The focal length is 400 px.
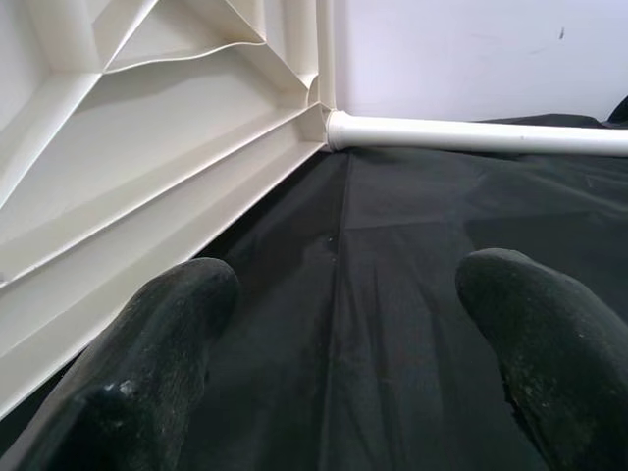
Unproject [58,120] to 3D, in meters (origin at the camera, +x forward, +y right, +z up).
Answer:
(0.172, -0.112, 0.048)

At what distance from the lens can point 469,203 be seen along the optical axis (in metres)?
0.38

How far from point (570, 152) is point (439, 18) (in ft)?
0.77

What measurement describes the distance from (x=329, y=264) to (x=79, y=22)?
19.7 centimetres

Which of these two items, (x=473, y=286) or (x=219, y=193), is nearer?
(x=473, y=286)

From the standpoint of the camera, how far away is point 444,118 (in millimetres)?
547

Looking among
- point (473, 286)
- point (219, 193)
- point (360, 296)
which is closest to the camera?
point (473, 286)

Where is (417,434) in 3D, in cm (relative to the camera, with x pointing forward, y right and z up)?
(15.8, 4.1, -8.1)

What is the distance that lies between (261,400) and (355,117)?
17.49 inches

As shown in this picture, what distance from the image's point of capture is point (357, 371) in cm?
19.1

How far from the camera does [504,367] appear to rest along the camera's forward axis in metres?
0.08

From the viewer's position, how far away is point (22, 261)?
17.9 centimetres

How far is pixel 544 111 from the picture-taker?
53.4cm

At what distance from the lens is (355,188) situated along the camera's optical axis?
444 mm

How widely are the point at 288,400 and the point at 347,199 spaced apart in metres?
0.26

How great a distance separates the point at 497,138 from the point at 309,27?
0.27 m

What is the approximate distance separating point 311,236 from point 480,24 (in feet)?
1.26

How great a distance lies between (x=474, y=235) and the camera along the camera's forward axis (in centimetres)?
32.0

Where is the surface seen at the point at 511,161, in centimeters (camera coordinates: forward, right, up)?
(49.8, 24.7, 8.8)

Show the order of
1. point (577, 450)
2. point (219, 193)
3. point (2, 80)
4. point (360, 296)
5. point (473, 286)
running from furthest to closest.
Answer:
point (219, 193) > point (360, 296) > point (2, 80) > point (473, 286) > point (577, 450)

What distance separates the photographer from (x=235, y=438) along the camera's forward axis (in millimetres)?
161

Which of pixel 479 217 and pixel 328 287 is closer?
pixel 328 287

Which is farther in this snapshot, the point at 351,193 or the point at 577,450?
the point at 351,193
